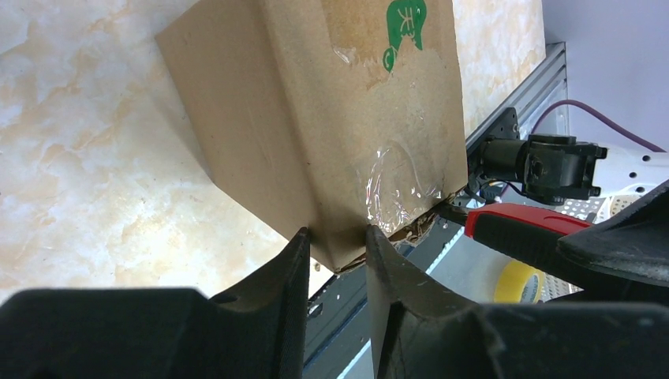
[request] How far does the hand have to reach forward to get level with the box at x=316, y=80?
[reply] Approximately 0.9 in.
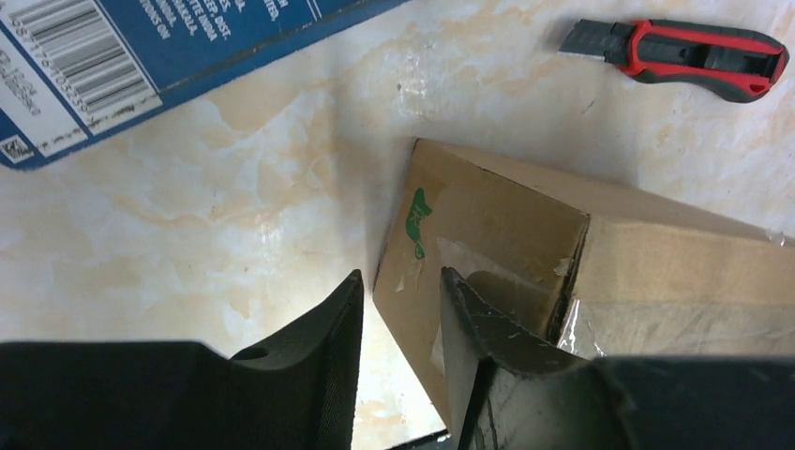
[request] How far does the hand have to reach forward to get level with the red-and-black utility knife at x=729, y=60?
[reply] Approximately 5.9 in.
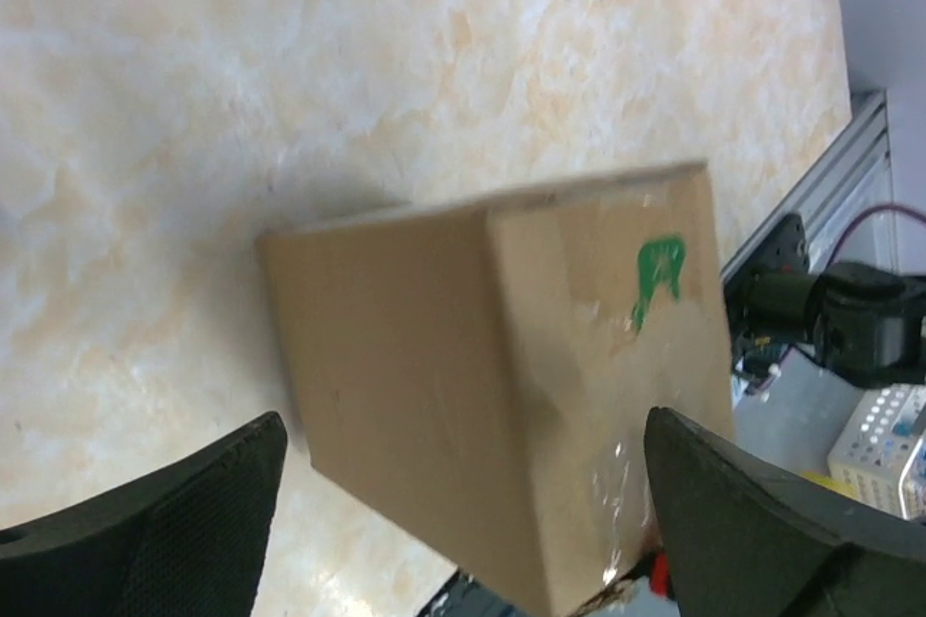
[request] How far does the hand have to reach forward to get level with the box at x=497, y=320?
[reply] Approximately 0.9 in.
